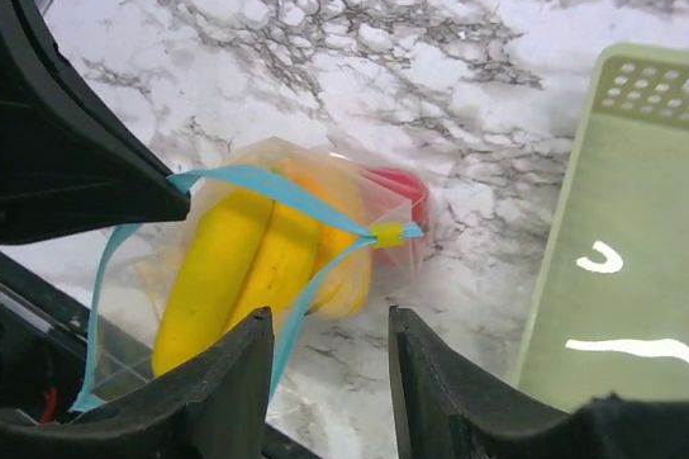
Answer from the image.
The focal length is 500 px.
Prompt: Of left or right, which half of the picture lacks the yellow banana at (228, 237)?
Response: right

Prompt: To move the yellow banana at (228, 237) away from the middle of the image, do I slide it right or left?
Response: left

